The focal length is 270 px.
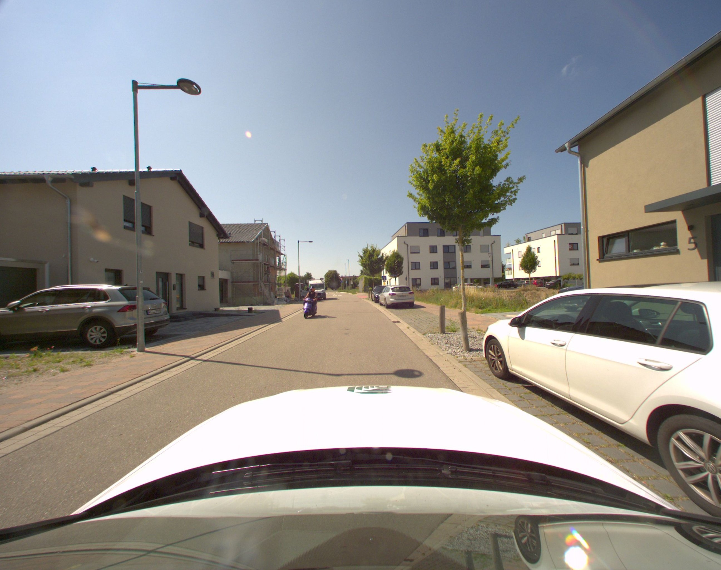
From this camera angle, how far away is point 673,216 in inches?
271

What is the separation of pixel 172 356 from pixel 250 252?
853 inches

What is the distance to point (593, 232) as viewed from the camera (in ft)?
30.4

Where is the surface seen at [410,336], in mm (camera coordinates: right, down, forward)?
(1355, 1580, 8195)

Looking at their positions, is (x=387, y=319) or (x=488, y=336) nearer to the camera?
(x=488, y=336)

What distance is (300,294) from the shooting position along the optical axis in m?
31.6

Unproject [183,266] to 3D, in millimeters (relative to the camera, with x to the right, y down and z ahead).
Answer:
(-10163, -924, 15048)

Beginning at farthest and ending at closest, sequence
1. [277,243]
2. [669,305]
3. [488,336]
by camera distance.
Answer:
[277,243], [488,336], [669,305]

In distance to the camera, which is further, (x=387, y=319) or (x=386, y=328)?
(x=387, y=319)

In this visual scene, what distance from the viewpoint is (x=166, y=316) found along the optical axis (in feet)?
27.3

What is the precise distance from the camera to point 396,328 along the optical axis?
374 inches

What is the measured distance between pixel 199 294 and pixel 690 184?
2085cm

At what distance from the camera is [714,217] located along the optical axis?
6.17 m

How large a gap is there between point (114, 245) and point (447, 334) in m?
13.1

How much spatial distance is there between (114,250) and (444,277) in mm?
44326

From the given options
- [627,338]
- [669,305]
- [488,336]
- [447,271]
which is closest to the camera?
[669,305]

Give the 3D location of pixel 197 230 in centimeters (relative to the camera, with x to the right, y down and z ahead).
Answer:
(-1036, -321, 1660)

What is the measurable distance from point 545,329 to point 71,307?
33.3 feet

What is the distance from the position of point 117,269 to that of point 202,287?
6274 millimetres

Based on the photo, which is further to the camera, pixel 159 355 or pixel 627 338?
pixel 159 355

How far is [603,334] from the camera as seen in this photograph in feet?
8.05

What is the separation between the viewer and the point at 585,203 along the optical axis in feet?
31.3

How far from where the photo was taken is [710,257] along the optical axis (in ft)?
20.6
